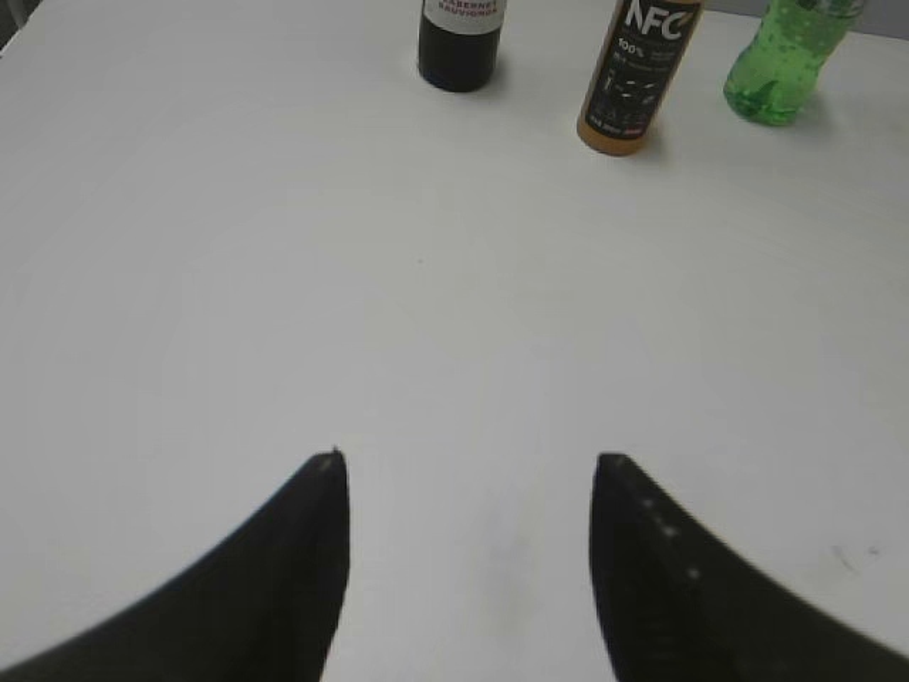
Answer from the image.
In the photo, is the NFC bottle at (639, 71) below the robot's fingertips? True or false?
false
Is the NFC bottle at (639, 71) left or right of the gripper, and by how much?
right 114 mm
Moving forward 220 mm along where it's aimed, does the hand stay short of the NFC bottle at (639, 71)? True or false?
true
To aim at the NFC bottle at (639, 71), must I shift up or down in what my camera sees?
up
